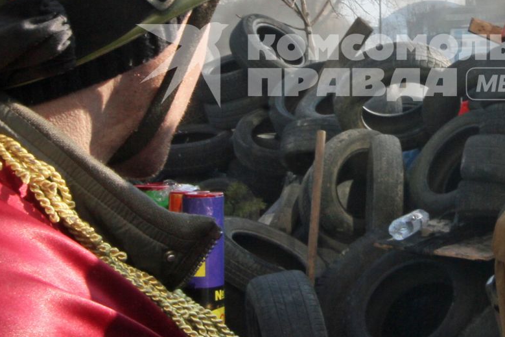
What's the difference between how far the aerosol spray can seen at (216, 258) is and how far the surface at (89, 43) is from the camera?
Close to 50.8 cm.
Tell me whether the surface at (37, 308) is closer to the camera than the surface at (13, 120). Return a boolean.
True
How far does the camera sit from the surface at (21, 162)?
That's 66.3 cm.
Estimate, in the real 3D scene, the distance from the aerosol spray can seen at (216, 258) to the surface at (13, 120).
Approximately 59.1 cm.
